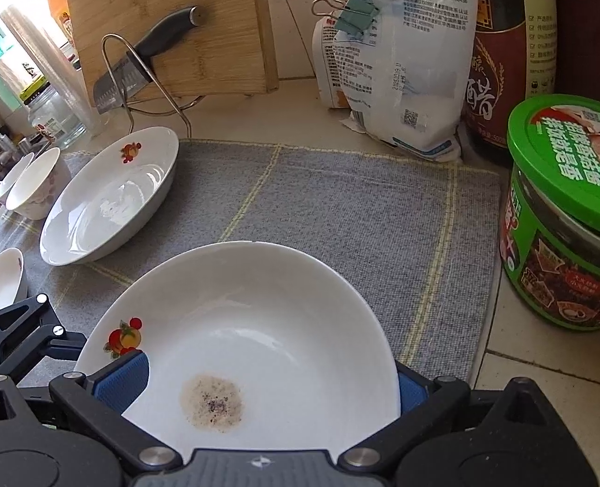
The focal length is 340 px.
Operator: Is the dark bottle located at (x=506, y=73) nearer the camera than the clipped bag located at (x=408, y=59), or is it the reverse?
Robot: That would be the dark bottle.
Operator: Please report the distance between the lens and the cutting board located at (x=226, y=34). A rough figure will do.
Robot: 24 cm or so.
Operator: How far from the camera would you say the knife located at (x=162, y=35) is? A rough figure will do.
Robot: About 25 cm.
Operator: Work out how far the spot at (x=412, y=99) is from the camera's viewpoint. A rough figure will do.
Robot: I'd estimate 20 cm.
